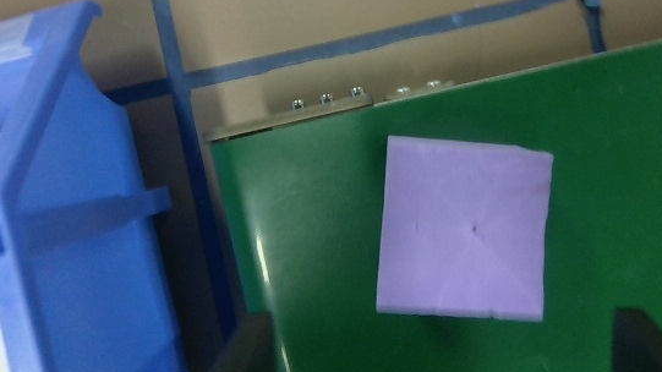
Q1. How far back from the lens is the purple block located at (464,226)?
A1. 24.4 centimetres.

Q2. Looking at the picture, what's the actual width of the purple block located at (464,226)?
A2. 7.1 centimetres.

